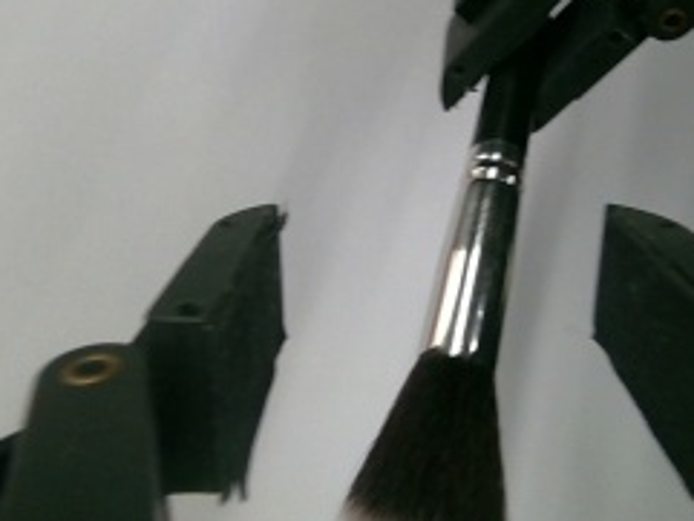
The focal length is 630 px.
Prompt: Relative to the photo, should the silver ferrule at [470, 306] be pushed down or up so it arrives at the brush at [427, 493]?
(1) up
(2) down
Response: (2) down

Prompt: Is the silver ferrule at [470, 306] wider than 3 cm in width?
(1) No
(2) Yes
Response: (1) No

